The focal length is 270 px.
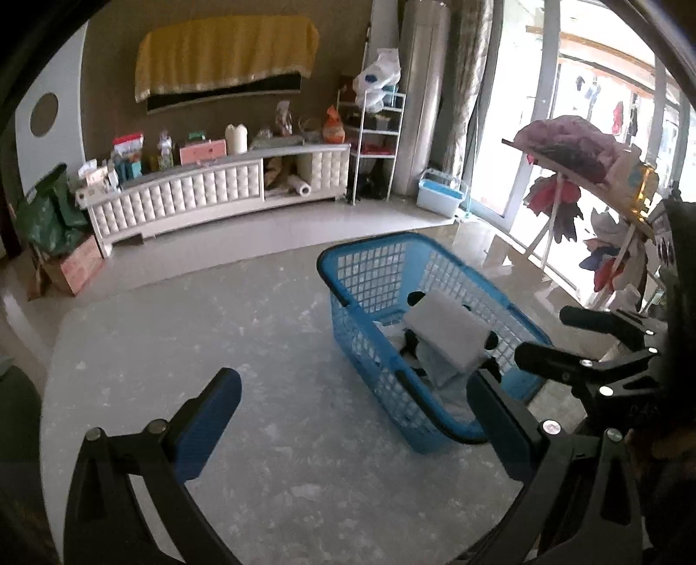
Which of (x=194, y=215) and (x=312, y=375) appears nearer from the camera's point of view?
(x=312, y=375)

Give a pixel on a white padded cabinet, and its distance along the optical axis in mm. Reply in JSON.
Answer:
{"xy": [218, 191], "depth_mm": 1368}

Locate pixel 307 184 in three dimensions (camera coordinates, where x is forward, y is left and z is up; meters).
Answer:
(1.632, 0.283, 0.692)

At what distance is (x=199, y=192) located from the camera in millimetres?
1306

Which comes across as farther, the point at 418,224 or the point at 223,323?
the point at 418,224

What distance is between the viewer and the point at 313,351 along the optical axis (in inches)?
14.68

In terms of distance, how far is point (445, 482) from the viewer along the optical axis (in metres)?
0.24

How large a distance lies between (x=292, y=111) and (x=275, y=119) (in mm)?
183

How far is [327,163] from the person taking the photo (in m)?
1.62

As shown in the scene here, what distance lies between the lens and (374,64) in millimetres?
1237

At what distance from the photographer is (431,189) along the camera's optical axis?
1.81 metres

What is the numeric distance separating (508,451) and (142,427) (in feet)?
1.28

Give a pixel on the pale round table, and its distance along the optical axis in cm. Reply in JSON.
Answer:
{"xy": [196, 330], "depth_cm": 37.0}

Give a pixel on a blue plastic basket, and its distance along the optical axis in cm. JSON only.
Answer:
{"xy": [370, 244], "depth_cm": 35.2}

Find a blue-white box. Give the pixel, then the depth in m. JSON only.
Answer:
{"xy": [440, 196], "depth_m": 1.792}

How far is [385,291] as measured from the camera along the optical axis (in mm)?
413

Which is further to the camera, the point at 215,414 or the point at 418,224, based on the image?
the point at 418,224

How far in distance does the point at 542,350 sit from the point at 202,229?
170.4cm

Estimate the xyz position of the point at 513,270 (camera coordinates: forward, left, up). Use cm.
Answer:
(60.4, -42.3, 5.5)

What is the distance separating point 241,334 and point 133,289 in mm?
291

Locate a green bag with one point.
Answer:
[52,217]

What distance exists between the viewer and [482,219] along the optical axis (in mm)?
1976

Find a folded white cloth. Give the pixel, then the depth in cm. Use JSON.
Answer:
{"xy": [448, 330], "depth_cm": 27.2}
